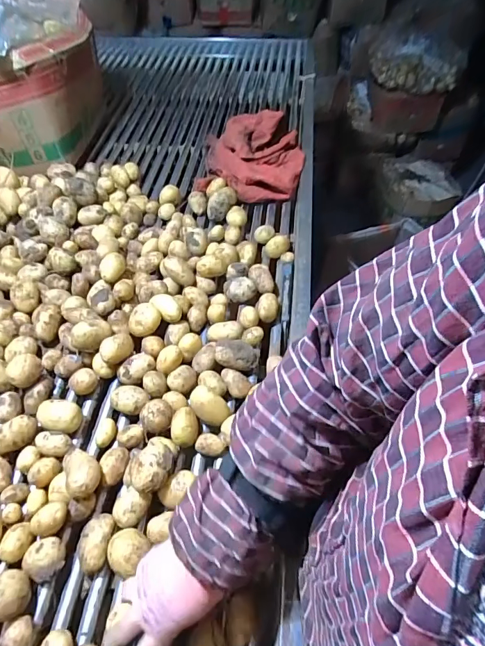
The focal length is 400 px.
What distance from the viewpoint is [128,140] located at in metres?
1.155

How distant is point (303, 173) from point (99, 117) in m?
0.607

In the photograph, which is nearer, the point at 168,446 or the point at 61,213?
the point at 168,446

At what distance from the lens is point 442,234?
0.248 meters

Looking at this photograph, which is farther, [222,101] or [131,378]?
[222,101]

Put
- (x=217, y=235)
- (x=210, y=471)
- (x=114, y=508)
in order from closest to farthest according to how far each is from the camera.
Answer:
(x=210, y=471), (x=114, y=508), (x=217, y=235)

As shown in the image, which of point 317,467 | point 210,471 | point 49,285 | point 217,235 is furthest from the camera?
point 217,235

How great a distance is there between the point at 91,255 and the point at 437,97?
7.908 ft

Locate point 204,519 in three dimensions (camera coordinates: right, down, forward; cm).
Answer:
(-3.6, 18.2, 36.2)

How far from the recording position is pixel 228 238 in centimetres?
84.4

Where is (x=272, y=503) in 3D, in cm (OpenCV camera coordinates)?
(2.7, 16.7, 36.6)

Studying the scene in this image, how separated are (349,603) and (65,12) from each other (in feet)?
4.661

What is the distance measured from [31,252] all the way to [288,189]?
564 mm

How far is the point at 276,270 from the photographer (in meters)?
0.787

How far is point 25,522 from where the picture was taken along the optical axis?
1.595 feet

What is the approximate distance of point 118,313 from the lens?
0.663 metres

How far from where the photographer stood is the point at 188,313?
692 millimetres

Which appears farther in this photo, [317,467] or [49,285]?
[49,285]

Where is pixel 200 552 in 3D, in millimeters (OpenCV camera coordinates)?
(-39, 209, 355)

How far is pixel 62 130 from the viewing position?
3.130ft

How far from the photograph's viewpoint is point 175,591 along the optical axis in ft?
1.214

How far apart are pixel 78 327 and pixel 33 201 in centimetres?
35.2

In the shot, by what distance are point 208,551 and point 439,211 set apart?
7.530 ft
